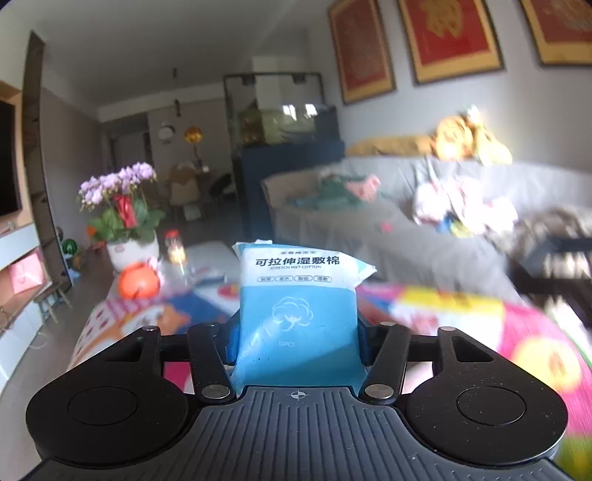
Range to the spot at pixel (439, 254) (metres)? 0.81
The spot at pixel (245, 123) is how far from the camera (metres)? 2.37
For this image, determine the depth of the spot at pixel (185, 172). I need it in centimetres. 352
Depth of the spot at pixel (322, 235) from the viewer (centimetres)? 144
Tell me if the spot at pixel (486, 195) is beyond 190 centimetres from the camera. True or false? false
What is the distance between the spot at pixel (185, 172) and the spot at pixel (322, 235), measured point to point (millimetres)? 2828
